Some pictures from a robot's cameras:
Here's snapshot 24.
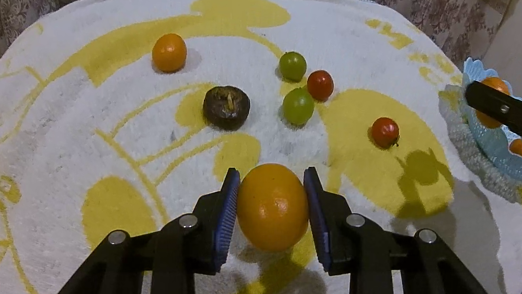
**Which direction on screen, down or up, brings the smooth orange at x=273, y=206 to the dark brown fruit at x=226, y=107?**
Up.

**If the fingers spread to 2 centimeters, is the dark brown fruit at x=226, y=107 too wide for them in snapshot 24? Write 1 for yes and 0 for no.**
1

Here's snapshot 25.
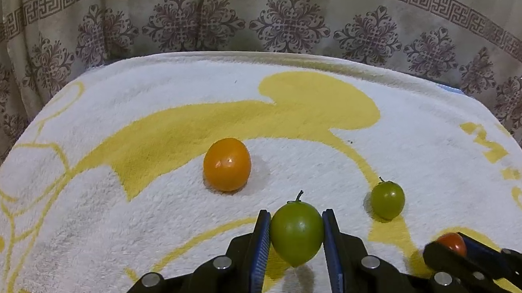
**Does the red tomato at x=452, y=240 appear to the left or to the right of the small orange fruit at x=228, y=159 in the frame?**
Right.

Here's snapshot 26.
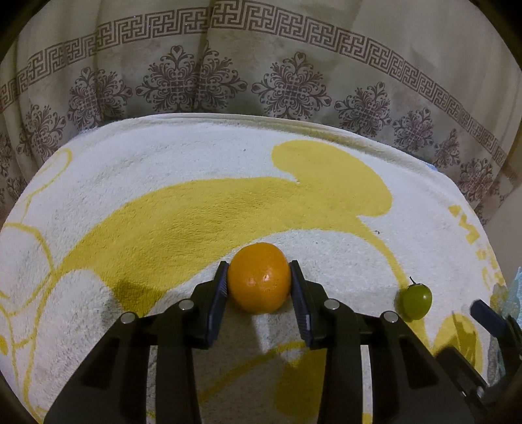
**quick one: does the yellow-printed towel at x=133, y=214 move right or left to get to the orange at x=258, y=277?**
Right.

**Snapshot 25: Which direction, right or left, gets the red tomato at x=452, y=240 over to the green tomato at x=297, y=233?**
Left.

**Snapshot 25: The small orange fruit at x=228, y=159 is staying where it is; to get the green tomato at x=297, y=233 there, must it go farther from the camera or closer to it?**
Farther.

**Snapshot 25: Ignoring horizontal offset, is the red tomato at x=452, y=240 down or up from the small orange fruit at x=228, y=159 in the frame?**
Down.

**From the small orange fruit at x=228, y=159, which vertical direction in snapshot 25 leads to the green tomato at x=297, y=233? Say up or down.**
Down.

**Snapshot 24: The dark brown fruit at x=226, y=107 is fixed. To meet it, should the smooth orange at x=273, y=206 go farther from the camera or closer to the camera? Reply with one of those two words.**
Farther.

